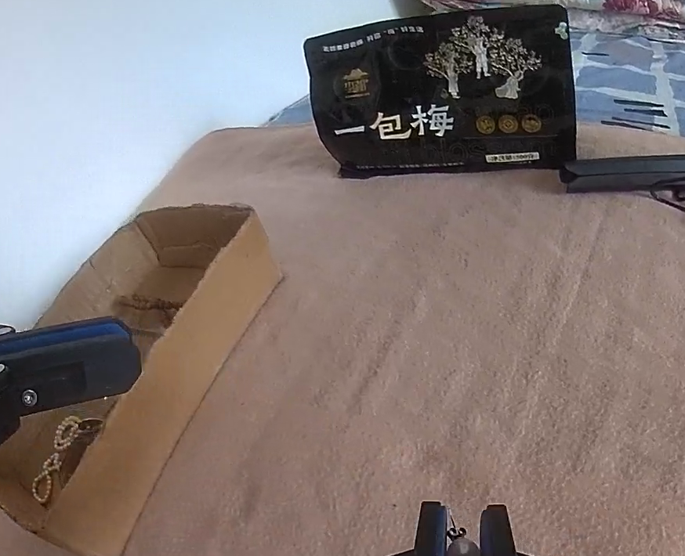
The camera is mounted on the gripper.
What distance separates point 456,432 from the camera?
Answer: ~230mm
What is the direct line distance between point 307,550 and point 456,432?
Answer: ~97mm
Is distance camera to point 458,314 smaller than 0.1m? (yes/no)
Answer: no
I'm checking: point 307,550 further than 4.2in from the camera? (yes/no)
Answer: yes
